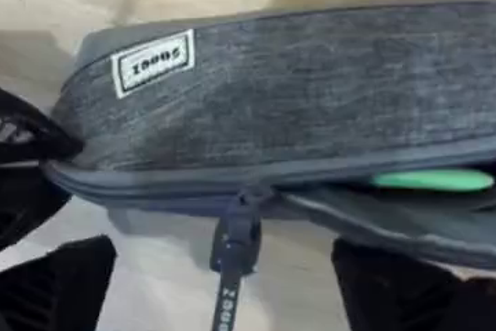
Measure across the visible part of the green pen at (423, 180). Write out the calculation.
Physical size ≈ 5.4 cm
Edge pixels: (369, 180), (493, 180)
Apparent size = 493 - 369 = 124 px
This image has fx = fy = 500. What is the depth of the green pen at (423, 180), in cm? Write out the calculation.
Distance = focal length · physical size / apparent size = 500 · 5.4 / 124 = 21.8 cm
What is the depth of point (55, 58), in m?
0.253
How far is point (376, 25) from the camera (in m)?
0.188
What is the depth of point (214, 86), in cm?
18.4
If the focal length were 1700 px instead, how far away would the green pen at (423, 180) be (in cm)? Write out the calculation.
Distance = focal length · physical size / apparent size = 1700 · 5.4 / 124 = 74.0 cm
